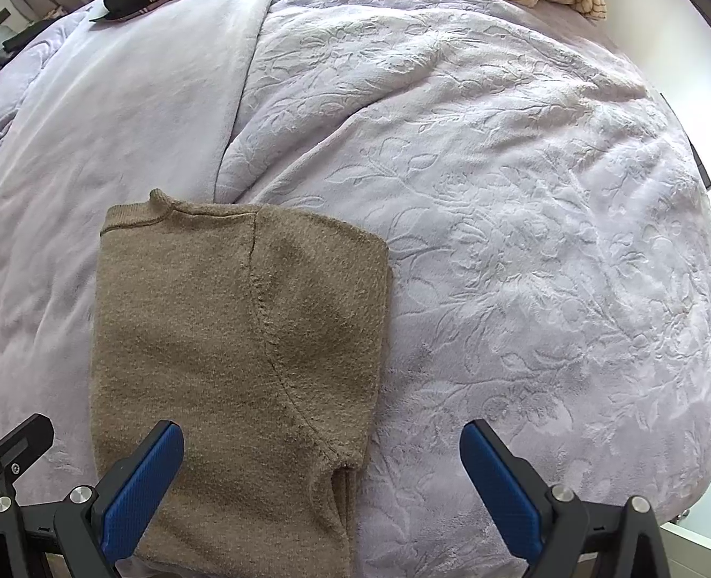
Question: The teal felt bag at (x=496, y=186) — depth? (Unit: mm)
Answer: not visible

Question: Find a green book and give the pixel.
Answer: not visible

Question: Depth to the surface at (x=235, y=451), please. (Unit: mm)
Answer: about 180 mm

